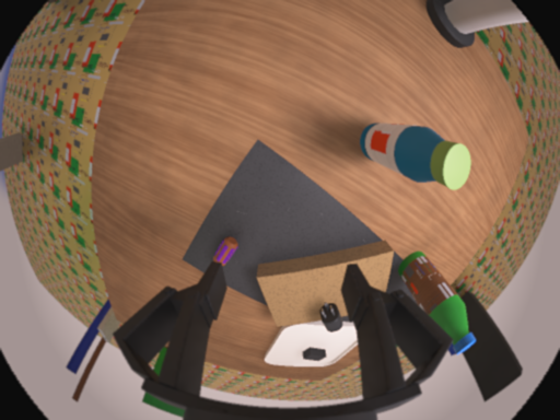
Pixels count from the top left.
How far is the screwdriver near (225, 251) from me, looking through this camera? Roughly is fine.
23 centimetres
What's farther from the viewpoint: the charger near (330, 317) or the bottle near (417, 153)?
the charger
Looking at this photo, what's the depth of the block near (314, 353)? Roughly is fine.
36 centimetres
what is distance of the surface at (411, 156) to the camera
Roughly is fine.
11 centimetres
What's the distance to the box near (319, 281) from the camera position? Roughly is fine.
24 centimetres
